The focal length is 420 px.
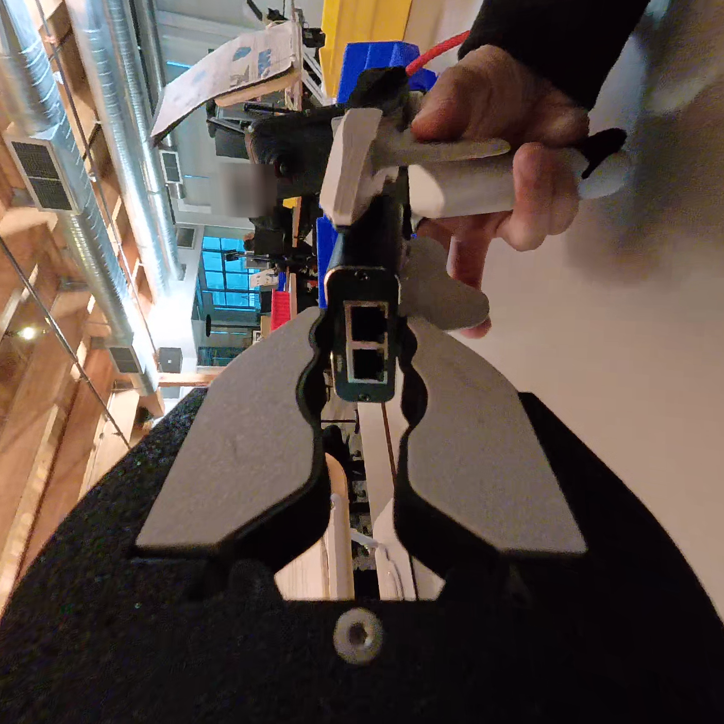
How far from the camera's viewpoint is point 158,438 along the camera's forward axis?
81mm

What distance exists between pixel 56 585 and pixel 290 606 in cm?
3.4

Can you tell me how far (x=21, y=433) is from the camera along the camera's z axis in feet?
13.62

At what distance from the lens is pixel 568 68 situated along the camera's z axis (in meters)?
0.19

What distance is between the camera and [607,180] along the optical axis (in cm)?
18.8

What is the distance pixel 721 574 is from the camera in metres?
0.17

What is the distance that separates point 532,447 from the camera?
0.08m

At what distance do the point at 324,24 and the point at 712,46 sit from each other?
0.75 m

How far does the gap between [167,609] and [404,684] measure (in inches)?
1.25

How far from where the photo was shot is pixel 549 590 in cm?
5.8

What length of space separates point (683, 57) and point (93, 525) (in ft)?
0.89

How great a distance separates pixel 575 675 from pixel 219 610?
0.04 metres

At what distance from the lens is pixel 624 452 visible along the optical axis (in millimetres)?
211

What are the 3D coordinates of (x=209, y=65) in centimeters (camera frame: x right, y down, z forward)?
(-42.9, -83.3, 114.2)

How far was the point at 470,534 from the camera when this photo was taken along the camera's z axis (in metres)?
0.07

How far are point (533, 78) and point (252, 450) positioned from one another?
20.7 cm

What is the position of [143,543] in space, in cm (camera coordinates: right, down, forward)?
(-3.3, 2.7, 6.4)

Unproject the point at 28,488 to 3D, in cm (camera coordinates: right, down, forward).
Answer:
(-313.9, 118.1, 393.9)
